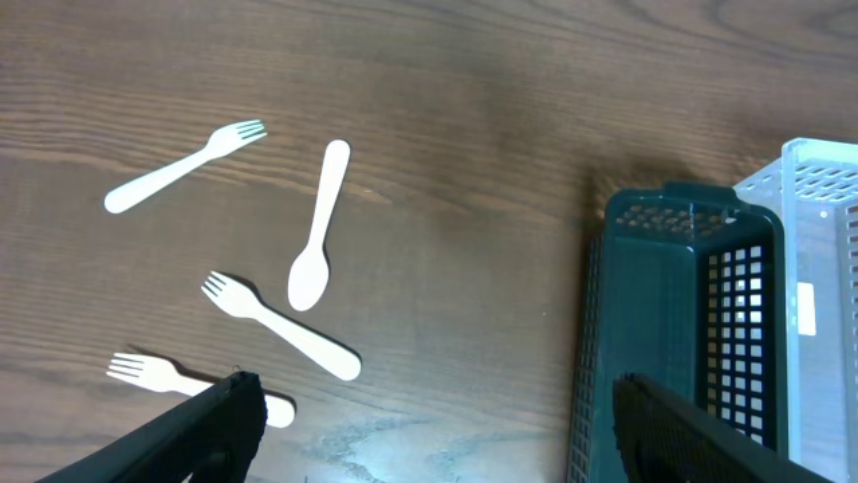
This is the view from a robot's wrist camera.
Looking at the image, how far left or right of the fingertips is the white spoon at pixel [311, 270]? Tell me briefly.
Should be 108 millimeters to the left.
how much further does the gripper need to advance to be level with the white spoon at pixel [311, 270]
Tell me briefly.
268 millimeters from the fingertips.
My fingers vs the fork at pixel [236, 134]: how far apart, left to right? Answer in a sentence.
That's 187 millimeters to the left.
Is the fork at pixel [236, 134] still farther away than 500 millimeters along the line the tool tip is pointing? True or false?
False.
